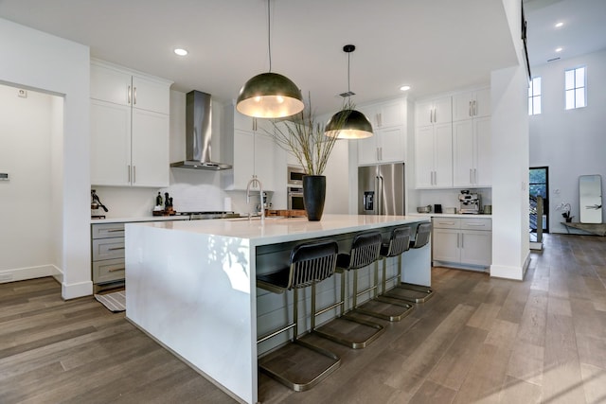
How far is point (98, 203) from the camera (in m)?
3.90
